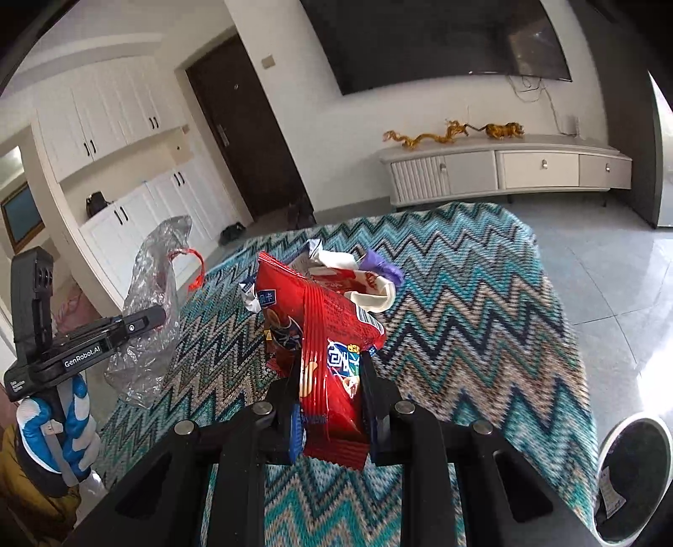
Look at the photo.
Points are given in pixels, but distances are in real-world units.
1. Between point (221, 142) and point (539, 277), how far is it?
2.83 m
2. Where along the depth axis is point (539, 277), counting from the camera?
0.23 m
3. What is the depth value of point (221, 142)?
2.16 m
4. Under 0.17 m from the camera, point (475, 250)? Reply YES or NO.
NO
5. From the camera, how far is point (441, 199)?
1.26 m
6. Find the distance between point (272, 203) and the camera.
2.50 m
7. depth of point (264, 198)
2.50 m
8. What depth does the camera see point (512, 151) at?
0.97 m
